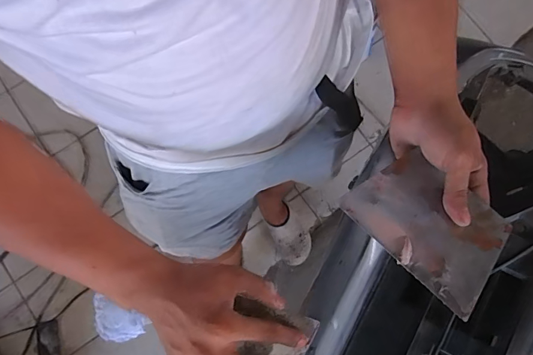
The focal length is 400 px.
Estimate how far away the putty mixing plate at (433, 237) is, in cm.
34.9
